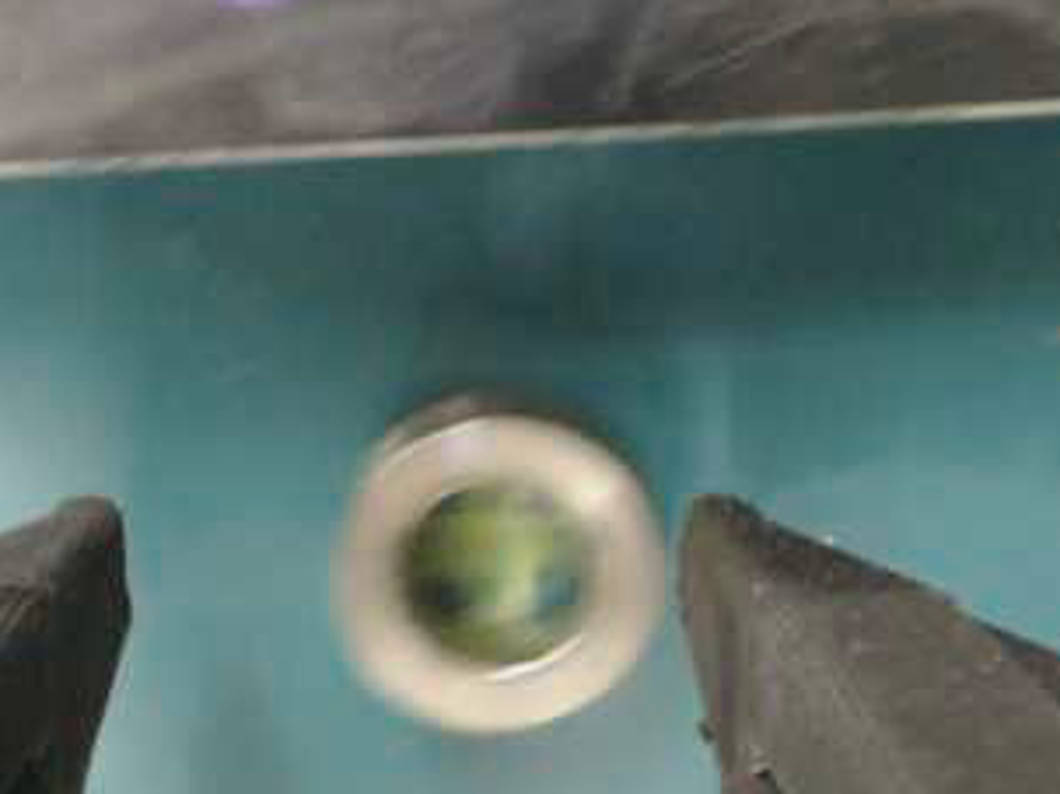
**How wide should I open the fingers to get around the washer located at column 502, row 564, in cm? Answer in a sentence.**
The true width of the washer located at column 502, row 564 is 2.5 cm.

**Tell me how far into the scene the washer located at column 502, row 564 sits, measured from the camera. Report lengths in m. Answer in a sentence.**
From the lens, the washer located at column 502, row 564 is about 0.180 m away.

